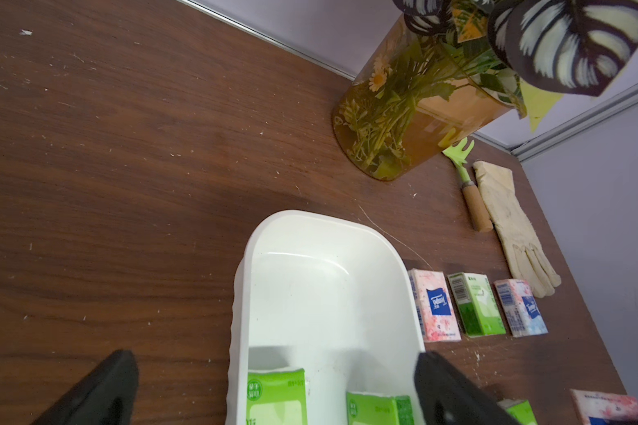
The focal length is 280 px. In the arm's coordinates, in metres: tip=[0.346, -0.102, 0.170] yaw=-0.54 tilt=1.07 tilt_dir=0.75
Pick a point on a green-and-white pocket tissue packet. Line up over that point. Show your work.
Green-and-white pocket tissue packet: pixel (277, 388)
Going straight down, the gripper lands at: (191, 367)
Error right in the image ~ 0.058 m
Error up in the image ~ -0.013 m
Image right, in the arm's axes = (cos(yaw), sin(yaw)) = (cos(-0.54), sin(-0.54)) = (0.858, -0.514)
Image up, in the arm's axes = (-sin(yaw), cos(yaw)) = (0.514, 0.858)
Move = error right * image right + error up * image up = 0.058 * (0.858, -0.514) + (-0.013) * (0.514, 0.858) = (0.043, -0.041) m
New position = tip + move = (0.346, -0.102) + (0.043, -0.041) = (0.389, -0.143) m
Length of the move = sqrt(0.043**2 + (-0.041)**2) = 0.059 m
Already lined up (within 0.02 m)? 0.059 >= 0.02, so no
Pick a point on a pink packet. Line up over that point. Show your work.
Pink packet: pixel (427, 282)
Going straight down, the gripper lands at: (191, 367)
Error right in the image ~ 0.256 m
Error up in the image ~ 0.083 m
Image right, in the arm's axes = (cos(yaw), sin(yaw)) = (cos(-0.54), sin(-0.54)) = (0.858, -0.514)
Image up, in the arm's axes = (-sin(yaw), cos(yaw)) = (0.514, 0.858)
Move = error right * image right + error up * image up = 0.256 * (0.858, -0.514) + 0.083 * (0.514, 0.858) = (0.262, -0.060) m
New position = tip + move = (0.346, -0.102) + (0.262, -0.060) = (0.608, -0.162) m
Length of the move = sqrt(0.262**2 + (-0.060)**2) = 0.269 m
Already lined up (within 0.02 m)? 0.269 >= 0.02, so no
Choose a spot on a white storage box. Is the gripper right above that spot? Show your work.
White storage box: pixel (324, 306)
Going straight down, the gripper lands at: (191, 367)
Error right in the image ~ 0.122 m
Error up in the image ~ 0.051 m
Image right, in the arm's axes = (cos(yaw), sin(yaw)) = (cos(-0.54), sin(-0.54)) = (0.858, -0.514)
Image up, in the arm's axes = (-sin(yaw), cos(yaw)) = (0.514, 0.858)
Move = error right * image right + error up * image up = 0.122 * (0.858, -0.514) + 0.051 * (0.514, 0.858) = (0.131, -0.019) m
New position = tip + move = (0.346, -0.102) + (0.131, -0.019) = (0.477, -0.121) m
Length of the move = sqrt(0.131**2 + (-0.019)**2) = 0.132 m
Lined up (within 0.02 m)? 0.132 >= 0.02, so no
